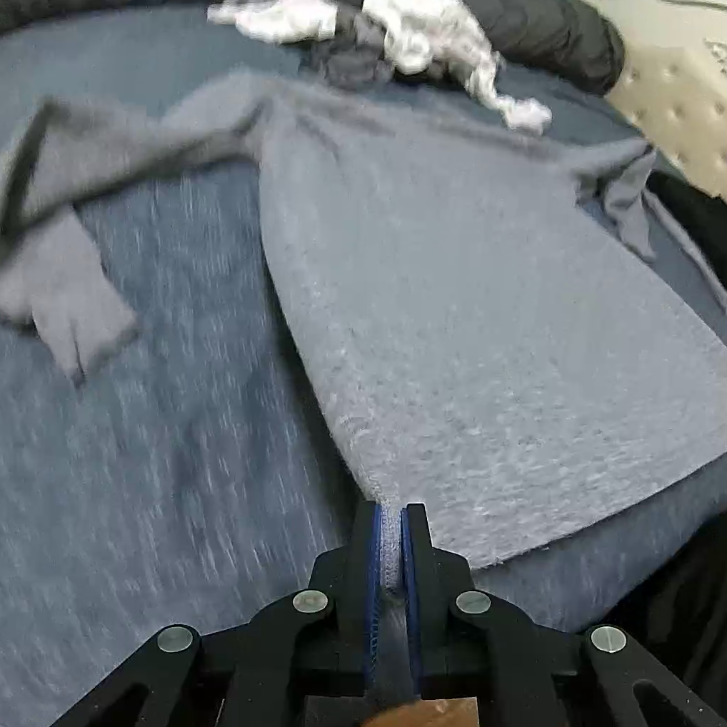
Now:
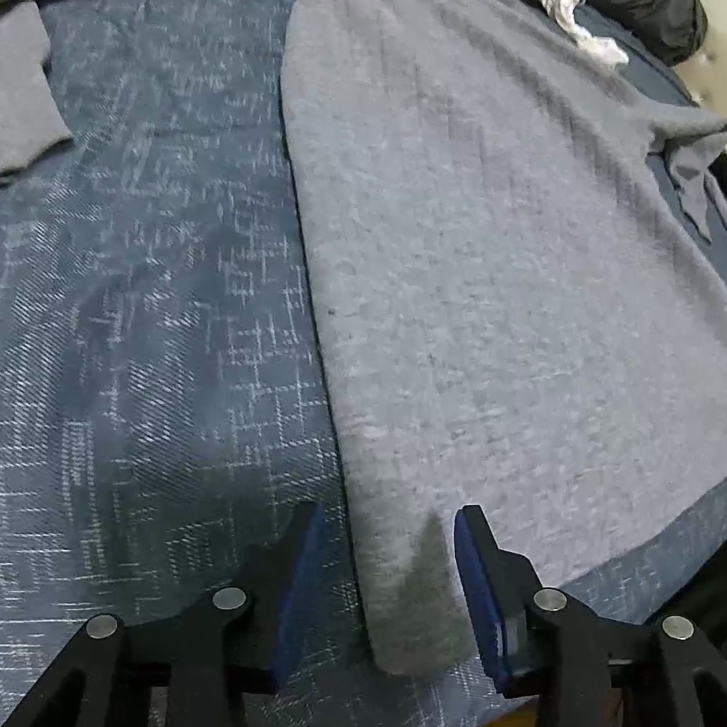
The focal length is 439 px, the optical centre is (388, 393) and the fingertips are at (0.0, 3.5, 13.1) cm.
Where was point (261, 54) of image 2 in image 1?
[247, 234]
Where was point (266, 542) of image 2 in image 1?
[333, 549]
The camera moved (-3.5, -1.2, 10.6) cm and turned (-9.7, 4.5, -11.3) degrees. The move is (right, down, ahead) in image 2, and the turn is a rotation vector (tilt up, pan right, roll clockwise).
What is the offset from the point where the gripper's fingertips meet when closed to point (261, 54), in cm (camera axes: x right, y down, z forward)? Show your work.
Same point in image 1: (247, 234)
Lens distortion: too large to triangulate
Estimated depth ≈ 19.1 cm
Right of the camera ≈ -7.4 cm
Down from the camera ≈ -19.7 cm
Offset = (right, down, depth) - fingertips = (-7.4, -19.7, 19.1) - (0.0, 3.5, 13.1) = (-7.4, -23.2, 6.0) cm
Between the fingers? no
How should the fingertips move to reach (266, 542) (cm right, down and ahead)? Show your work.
Same point in image 1: (333, 549)
Lens distortion: small
Corrected for the turn = (333, 549) rotated by (9.7, -4.5, 11.3) degrees = (279, 455)
Disparity in y = 455 - 542 = -87 px
Pixels from centre = 455 - 393 = 62 px
Depth = (focal length · move down - pixels from centre · move ahead) / disparity = (439 · (-1.2) - 62 · 10.6) / (-87) = (-526.8 - 657.2) / (-87) = -1184 / (-87) = 13.6 cm
Right of the camera ≈ -4.0 cm
Down from the camera ≈ 5.0 cm
Offset = (right, down, depth) - fingertips = (-4.0, 5.0, 13.6) - (0.0, 3.5, 13.1) = (-4.0, 1.5, 0.5) cm
Between the fingers? maybe
